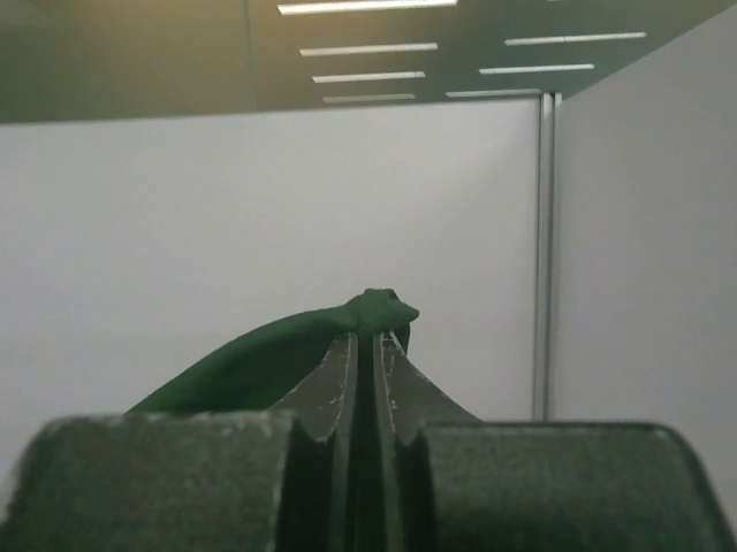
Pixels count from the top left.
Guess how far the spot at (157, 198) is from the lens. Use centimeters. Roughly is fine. 76 centimetres
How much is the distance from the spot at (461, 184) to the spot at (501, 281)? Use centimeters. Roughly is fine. 18 centimetres
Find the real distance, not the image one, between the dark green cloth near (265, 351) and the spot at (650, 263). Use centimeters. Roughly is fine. 51 centimetres
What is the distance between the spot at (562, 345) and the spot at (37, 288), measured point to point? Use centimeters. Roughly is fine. 90 centimetres
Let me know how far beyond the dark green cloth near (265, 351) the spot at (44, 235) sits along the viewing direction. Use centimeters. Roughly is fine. 62 centimetres
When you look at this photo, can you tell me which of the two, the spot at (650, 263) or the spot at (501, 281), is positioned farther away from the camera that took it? the spot at (501, 281)
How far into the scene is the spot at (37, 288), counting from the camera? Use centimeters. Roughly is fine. 77 centimetres
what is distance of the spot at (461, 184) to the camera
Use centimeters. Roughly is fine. 76 centimetres
